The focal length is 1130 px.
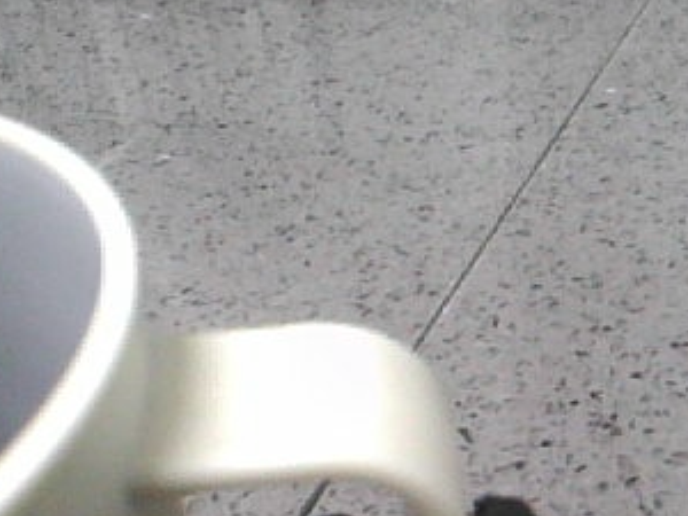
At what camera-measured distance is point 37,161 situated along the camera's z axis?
0.326 feet

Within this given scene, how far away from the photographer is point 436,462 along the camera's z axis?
8.6 cm

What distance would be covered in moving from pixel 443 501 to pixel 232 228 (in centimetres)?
19.0

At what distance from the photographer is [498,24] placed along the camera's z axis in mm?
348

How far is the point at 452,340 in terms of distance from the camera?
0.229 metres

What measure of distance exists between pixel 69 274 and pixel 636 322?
0.503ft

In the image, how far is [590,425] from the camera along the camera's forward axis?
0.205 meters

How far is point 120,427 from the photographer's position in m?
0.081

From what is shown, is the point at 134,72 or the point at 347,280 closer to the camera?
the point at 347,280

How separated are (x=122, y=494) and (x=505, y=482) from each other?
12.4cm

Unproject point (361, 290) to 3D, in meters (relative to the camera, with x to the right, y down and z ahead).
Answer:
(0.004, 0.007, 0.245)

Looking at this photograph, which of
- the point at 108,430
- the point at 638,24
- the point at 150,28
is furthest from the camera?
the point at 150,28

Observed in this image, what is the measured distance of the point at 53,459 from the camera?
74 mm

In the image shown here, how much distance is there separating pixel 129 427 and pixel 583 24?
0.288 meters

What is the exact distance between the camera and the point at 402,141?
296 millimetres

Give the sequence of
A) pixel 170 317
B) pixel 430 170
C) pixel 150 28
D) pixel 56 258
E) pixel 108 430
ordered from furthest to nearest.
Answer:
pixel 150 28 > pixel 430 170 > pixel 170 317 > pixel 56 258 > pixel 108 430

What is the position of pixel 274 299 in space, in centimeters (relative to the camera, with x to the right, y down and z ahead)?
(-1.5, 0.9, 24.5)

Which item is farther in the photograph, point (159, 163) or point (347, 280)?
point (159, 163)

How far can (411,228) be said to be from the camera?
263 millimetres

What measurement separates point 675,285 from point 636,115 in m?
0.073

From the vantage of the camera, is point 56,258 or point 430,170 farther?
point 430,170

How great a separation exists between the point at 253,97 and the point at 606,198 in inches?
4.31

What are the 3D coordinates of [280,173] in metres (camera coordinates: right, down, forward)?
(-0.016, -0.022, 0.288)
